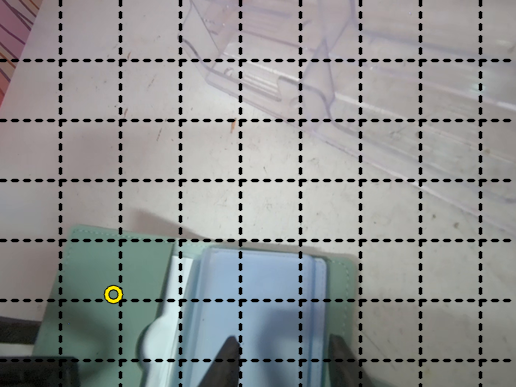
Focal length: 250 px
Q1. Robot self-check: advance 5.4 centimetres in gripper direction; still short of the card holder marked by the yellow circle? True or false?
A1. False.

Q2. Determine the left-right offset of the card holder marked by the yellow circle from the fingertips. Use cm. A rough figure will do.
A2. Left by 9 centimetres.

